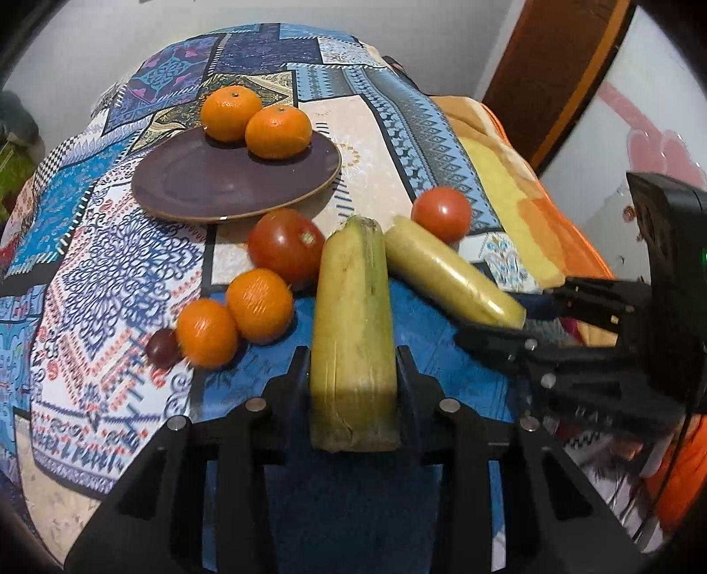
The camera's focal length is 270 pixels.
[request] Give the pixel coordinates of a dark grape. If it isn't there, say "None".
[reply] <161, 349>
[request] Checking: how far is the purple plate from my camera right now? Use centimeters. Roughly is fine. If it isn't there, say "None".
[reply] 20cm
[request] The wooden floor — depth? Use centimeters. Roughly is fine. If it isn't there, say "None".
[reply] None
